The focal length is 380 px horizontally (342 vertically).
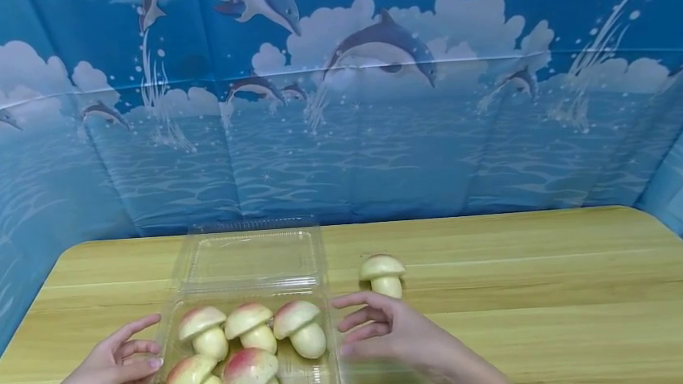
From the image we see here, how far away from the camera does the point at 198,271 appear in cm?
59.4

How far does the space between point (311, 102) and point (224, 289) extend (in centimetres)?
33.8

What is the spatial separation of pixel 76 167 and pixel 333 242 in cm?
43.6

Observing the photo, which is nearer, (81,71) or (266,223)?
(81,71)

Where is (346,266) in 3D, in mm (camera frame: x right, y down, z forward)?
(6, 129, 612)

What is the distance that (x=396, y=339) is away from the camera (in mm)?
374

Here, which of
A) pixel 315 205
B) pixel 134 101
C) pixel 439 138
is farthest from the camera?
pixel 315 205

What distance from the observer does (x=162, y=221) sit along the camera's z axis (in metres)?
0.66

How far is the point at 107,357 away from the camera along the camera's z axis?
0.39 meters

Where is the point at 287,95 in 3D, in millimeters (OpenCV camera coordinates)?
(-77, -153, 541)

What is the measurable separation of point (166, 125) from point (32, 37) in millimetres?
202

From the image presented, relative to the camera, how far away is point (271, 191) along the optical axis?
26.18 inches

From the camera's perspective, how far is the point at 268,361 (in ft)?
1.38

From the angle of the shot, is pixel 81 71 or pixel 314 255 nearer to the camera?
pixel 81 71

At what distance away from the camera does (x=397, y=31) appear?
0.51 metres

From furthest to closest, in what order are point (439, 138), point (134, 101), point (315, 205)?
point (315, 205) > point (439, 138) > point (134, 101)

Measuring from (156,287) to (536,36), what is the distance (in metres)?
0.66

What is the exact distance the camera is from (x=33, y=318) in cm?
50.9

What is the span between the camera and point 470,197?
0.71 m

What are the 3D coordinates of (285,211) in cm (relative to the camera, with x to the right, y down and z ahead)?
(-10.1, 4.0, 69.4)

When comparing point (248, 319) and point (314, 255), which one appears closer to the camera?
point (248, 319)

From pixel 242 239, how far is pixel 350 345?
12.50 inches

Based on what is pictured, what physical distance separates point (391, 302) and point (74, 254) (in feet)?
1.85
